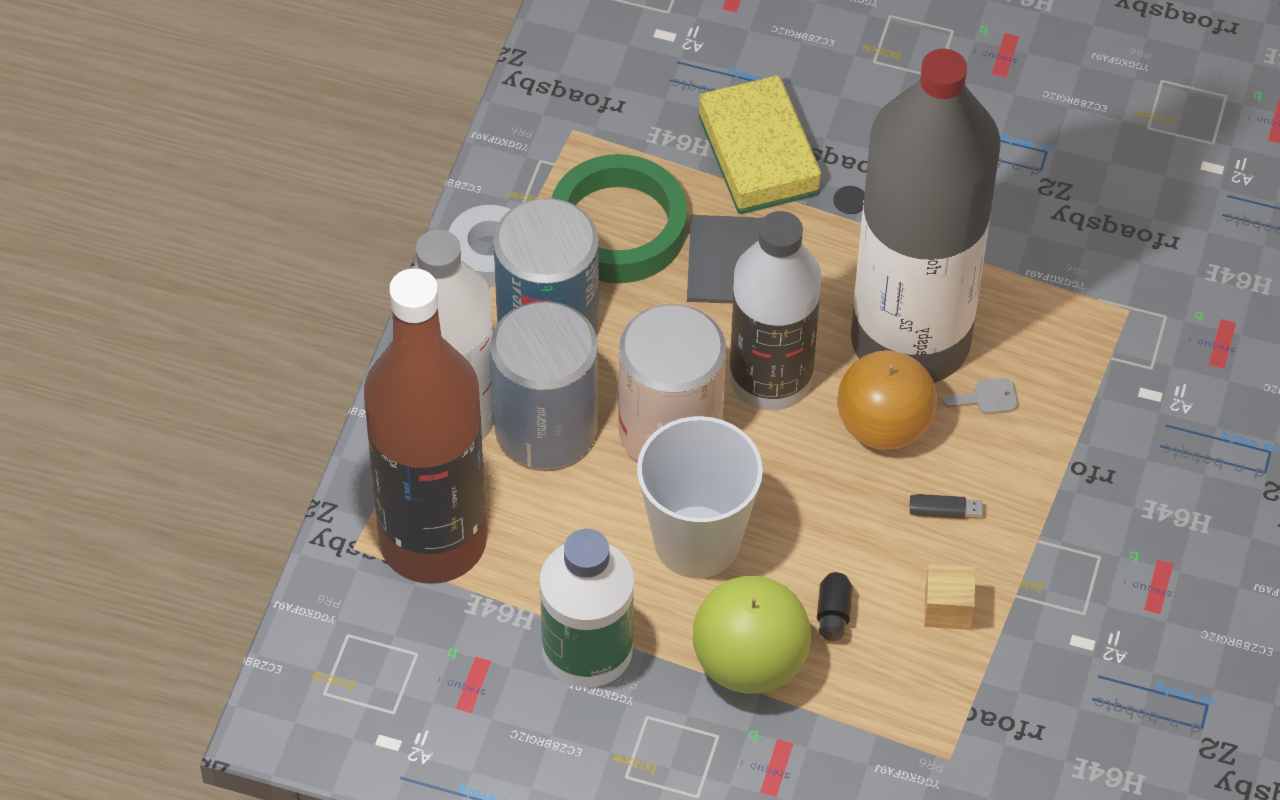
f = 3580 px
What's the spatial distance between the USB stick at (944,506) and the spot at (732,243)? [m] Round it. Number only.

0.3

Work out how far the plug at (834,605) is from the camera's viewpoint. [m] Round it. Number only.

2.5

The spot at (1194,334) is how far from the camera? [m] Round it. Number only.

2.6

Estimate depth: the coin at (849,199). [m] Round it. Number only.

2.7

Determine whether the cup at (698,493) is positioned at a distance of less than 5 m from the camera. Reply YES or NO.

YES

